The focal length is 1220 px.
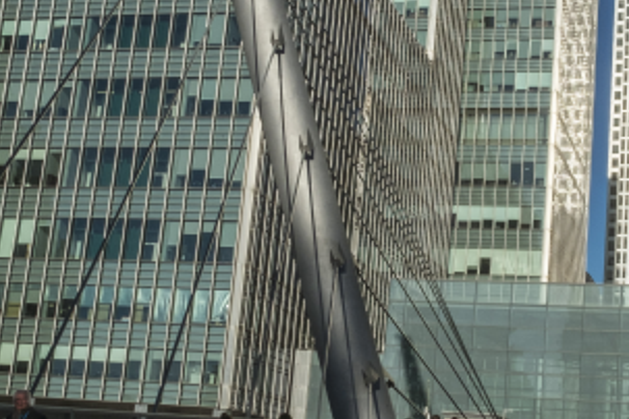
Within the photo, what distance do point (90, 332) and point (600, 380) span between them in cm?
2486

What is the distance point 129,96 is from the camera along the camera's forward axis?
63.8 m

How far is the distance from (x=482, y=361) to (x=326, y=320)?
35.5 meters

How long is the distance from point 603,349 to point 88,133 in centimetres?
2816

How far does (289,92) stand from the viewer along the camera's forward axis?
24.6 m

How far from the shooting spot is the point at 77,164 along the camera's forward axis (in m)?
63.8

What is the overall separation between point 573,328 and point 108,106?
2617 centimetres

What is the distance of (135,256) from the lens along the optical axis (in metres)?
61.9

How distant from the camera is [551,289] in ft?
192

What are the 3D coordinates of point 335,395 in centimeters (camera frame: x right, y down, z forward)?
(43, 375, 2478)

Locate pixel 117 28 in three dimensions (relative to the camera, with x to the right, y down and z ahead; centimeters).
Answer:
(-1012, -945, 6527)

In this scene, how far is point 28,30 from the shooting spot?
220 ft

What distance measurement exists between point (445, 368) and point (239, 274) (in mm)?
10908

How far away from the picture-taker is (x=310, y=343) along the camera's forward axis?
67.4m

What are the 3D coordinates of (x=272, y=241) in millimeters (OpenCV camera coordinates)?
(-2051, 1638, 62814)

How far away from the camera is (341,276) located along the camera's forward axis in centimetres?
2474

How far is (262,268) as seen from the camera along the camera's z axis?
203 feet

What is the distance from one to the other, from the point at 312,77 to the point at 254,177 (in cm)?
730
